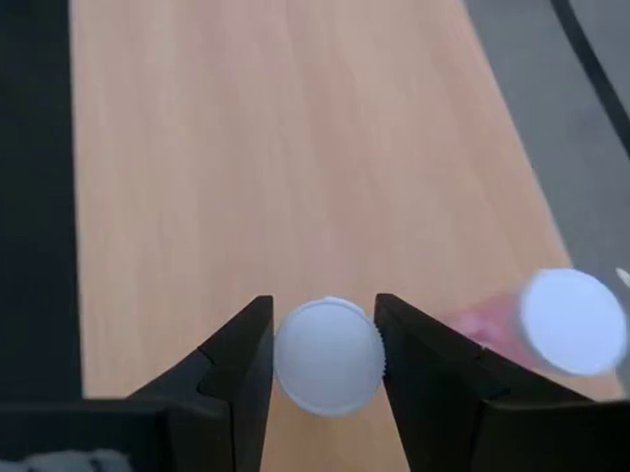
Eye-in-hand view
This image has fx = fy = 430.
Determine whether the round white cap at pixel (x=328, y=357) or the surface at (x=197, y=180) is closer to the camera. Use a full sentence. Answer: Of the round white cap at pixel (x=328, y=357) and the surface at (x=197, y=180), the camera is closer to the round white cap at pixel (x=328, y=357).
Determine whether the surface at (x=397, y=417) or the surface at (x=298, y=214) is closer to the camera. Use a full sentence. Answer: Of the surface at (x=397, y=417) and the surface at (x=298, y=214), the camera is closer to the surface at (x=397, y=417).
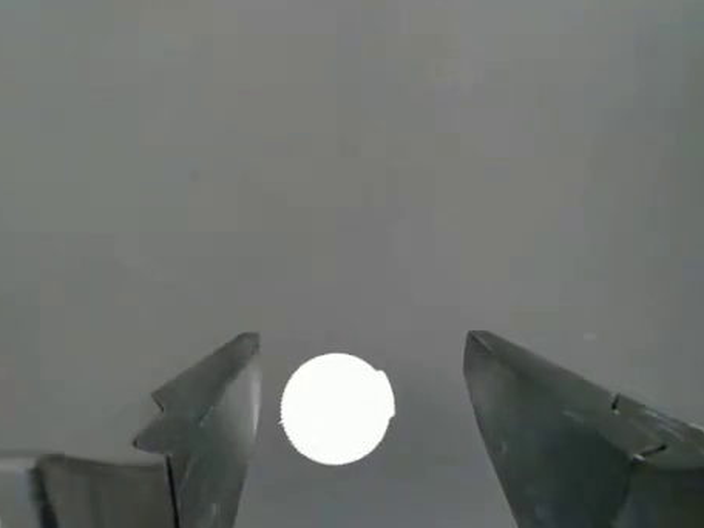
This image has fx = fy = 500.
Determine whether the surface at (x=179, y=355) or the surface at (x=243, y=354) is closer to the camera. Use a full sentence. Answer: Of the surface at (x=179, y=355) and the surface at (x=243, y=354), the camera is closer to the surface at (x=243, y=354).
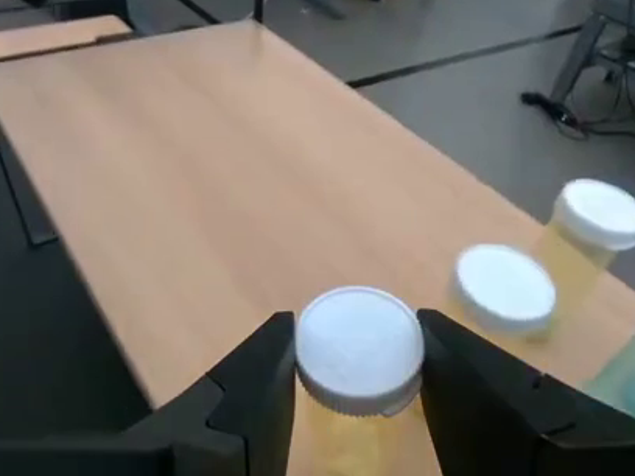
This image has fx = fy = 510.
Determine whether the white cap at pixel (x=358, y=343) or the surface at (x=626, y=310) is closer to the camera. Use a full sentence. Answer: Of the white cap at pixel (x=358, y=343) and the surface at (x=626, y=310), the camera is closer to the white cap at pixel (x=358, y=343).
